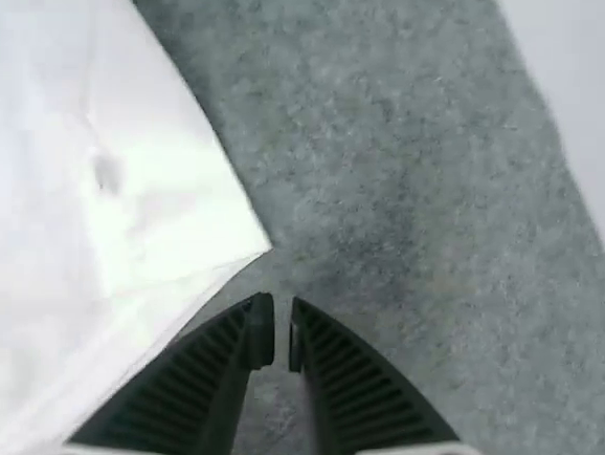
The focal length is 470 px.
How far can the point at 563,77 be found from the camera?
11.09 inches

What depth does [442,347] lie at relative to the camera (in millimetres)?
276

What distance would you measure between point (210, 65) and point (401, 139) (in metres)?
0.10

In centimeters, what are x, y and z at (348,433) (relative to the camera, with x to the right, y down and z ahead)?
(0.8, 3.6, 8.2)

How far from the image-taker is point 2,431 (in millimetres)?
185

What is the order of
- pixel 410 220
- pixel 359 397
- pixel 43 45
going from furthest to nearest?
pixel 410 220 → pixel 43 45 → pixel 359 397

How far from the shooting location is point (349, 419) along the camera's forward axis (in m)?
0.09

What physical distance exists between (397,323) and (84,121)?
0.18m

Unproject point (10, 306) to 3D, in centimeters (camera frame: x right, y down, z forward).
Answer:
(-11.2, 3.0, 18.2)

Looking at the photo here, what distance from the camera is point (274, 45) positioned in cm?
21.6

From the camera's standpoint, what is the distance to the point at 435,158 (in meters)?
0.26

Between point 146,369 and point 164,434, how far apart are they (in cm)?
2.0

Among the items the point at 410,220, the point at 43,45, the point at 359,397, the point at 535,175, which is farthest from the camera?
the point at 535,175

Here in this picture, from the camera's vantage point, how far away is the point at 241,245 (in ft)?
0.71

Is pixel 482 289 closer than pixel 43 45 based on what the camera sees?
No

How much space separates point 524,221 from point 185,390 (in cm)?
26.1

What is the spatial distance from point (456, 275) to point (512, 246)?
46mm

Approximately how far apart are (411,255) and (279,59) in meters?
0.12

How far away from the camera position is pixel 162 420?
0.276 feet

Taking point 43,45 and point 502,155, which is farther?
point 502,155

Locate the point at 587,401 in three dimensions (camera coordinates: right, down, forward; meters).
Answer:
(0.207, 0.126, 0.341)

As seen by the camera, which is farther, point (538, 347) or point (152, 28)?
point (538, 347)

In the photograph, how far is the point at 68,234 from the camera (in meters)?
0.19
